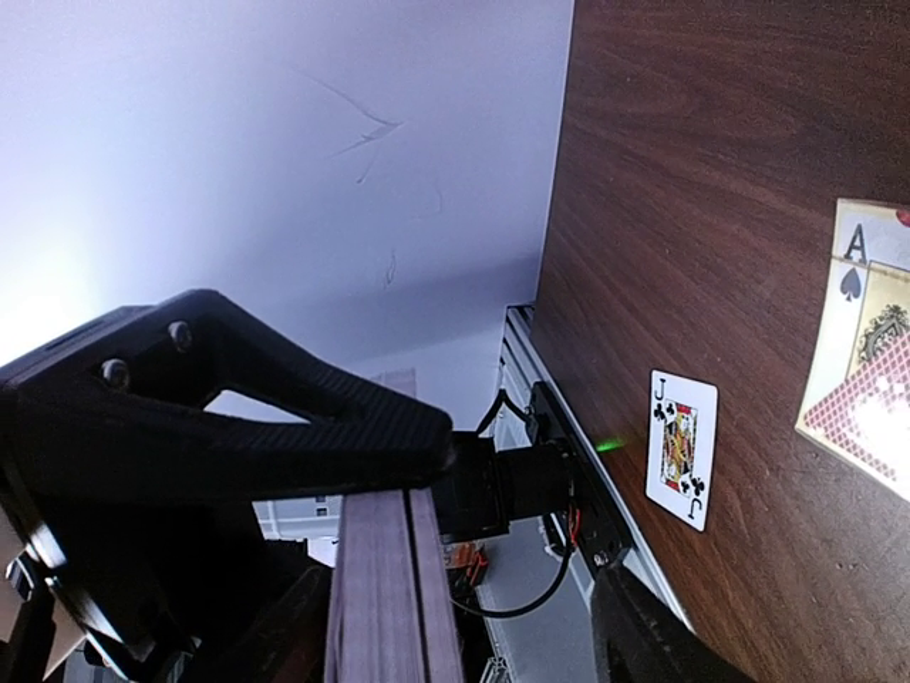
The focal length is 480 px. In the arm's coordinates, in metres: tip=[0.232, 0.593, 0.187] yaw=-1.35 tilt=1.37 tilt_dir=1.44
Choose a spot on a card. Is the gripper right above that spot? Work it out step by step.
Card: pixel (684, 404)
Going straight down, the gripper lands at: (469, 596)
Error right in the image ≈ -0.141 m (as if seen from straight overhead; perspective puts the point's pixel right of the landing spot)
Error up in the image ≈ 0.000 m
Image right, in the arm's axes = (cos(yaw), sin(yaw)) = (cos(-1.35), sin(-1.35)) = (0.219, -0.976)
Image up, in the arm's axes = (-sin(yaw), cos(yaw)) = (0.976, 0.219)
Move = error right × image right + error up × image up = -0.141 × (0.219, -0.976) + 0.000 × (0.976, 0.219) = (-0.031, 0.138) m
Target = tip + move = (0.232, 0.593) + (-0.031, 0.138) = (0.201, 0.731) m
Distance to move = √((-0.031)² + 0.138²) = 0.141 m
Lined up (within 0.02 m)? 0.141 ≥ 0.02, so no
